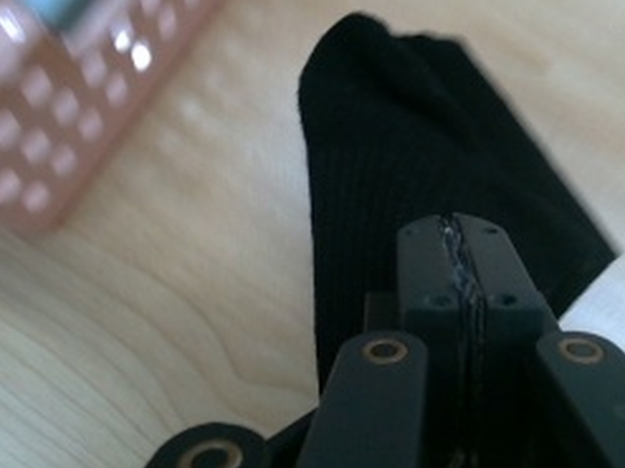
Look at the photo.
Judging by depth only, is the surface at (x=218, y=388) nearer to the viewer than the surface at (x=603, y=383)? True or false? false
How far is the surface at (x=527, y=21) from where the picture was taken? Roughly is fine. 0.21 m
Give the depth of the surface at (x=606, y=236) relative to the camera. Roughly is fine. 0.19 m
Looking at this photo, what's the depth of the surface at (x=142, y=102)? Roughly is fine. 0.22 m
